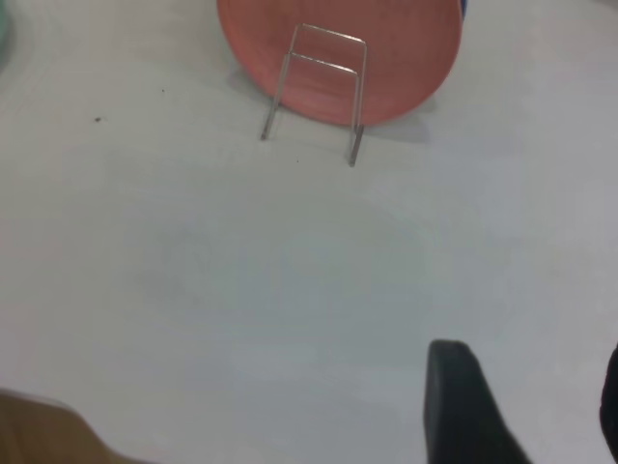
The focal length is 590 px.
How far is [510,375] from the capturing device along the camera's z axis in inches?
17.73

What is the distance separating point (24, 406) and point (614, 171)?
1.785 feet

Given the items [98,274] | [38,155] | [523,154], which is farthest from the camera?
[523,154]

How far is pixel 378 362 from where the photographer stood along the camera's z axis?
44.5cm

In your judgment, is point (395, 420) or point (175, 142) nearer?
point (395, 420)

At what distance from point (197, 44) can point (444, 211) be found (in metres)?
0.300

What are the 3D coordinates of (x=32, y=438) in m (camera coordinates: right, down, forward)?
(-0.180, 0.133, 0.392)

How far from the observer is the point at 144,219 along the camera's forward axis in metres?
0.490

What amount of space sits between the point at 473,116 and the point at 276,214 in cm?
23.1

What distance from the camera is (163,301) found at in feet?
1.490

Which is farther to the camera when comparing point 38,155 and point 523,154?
point 523,154

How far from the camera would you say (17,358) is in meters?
0.421

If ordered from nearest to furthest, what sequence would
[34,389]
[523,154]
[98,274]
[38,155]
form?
[34,389], [98,274], [38,155], [523,154]

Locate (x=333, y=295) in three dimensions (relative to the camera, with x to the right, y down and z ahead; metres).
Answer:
(0.024, 0.047, 0.471)

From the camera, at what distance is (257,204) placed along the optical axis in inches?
20.02

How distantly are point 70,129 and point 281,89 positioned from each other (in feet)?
0.634

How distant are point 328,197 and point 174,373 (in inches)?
7.87

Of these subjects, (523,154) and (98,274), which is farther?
(523,154)

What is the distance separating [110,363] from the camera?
16.75 inches

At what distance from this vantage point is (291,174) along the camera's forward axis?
1.735 ft

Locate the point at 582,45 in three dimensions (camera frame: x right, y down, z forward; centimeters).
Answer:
(31.0, -21.2, 65.9)

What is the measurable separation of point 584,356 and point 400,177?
212mm

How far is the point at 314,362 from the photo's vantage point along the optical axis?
440 mm
